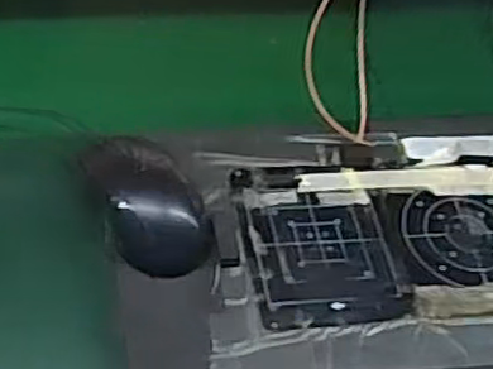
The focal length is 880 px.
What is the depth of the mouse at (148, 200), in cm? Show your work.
Edges: (112, 138), (185, 277)
Real size ≈ 10.7 cm
Size in the image = √((185 - 112)² + (277 - 138)²) = 157 px
Depth = focal length · real size / size in the image = 880 · 10.7 / 157 = 60.0 cm
